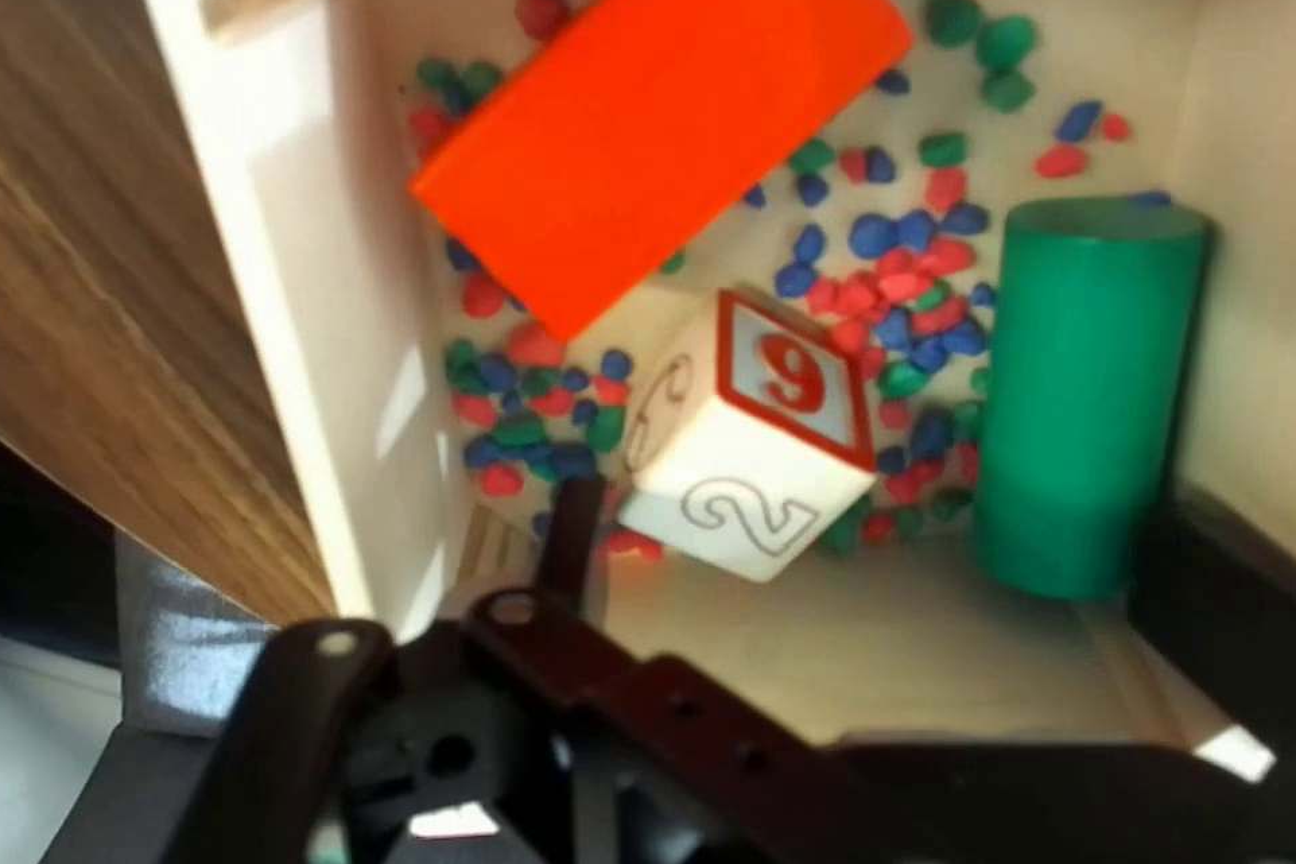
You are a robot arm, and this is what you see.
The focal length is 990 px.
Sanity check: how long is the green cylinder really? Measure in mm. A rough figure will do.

66 millimeters

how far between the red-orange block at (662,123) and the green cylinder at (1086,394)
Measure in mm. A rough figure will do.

77 millimeters

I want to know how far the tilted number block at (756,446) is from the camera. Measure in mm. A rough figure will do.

150 millimeters

